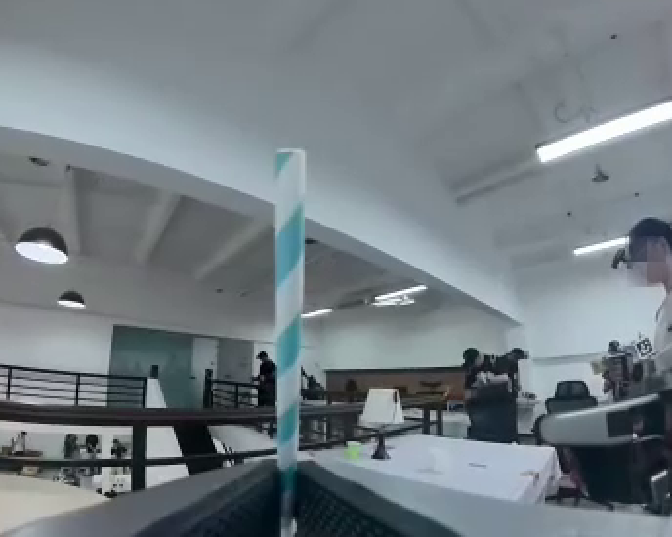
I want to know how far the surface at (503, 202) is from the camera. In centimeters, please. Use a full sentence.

The surface at (503, 202) lies at roughly 398.9 cm from the camera.

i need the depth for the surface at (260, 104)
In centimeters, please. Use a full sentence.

The surface at (260, 104) lies at roughly 190.5 cm from the camera.

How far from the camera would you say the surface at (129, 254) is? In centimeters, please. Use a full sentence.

The z-distance from the camera to the surface at (129, 254) is 559.6 cm.

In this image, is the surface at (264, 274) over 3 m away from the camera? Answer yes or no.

yes

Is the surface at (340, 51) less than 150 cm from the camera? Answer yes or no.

no

